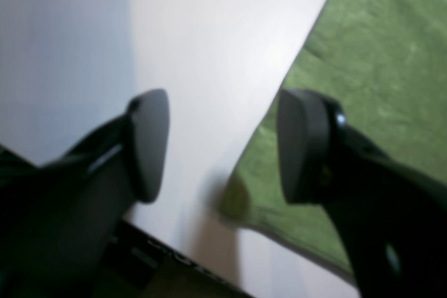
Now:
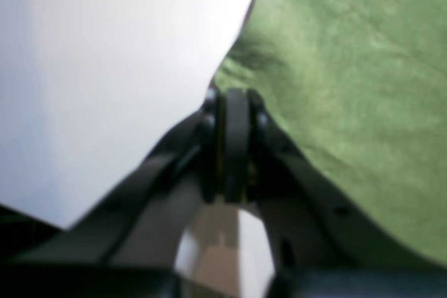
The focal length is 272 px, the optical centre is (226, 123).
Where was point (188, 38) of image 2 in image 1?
[237, 106]
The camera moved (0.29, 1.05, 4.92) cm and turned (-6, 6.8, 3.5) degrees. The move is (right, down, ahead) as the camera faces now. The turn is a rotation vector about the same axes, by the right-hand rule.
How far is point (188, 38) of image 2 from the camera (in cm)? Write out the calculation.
Match in image 1: (237, 106)
Lens distortion: small
Corrected for the turn = (237, 106) rotated by (6, -6.8, -3.5) degrees = (203, 77)
Disparity in y = 77 - 38 = 39 px
Pixels from centre = 77 - 123 = -46 px
Depth = (focal length * move down - pixels from centre * move ahead) / disparity = (272 * 1.05 - (-46) * 4.92) / 39 = (285.6 - (-226.32)) / 39 = 511.92 / 39 = 13.1 cm
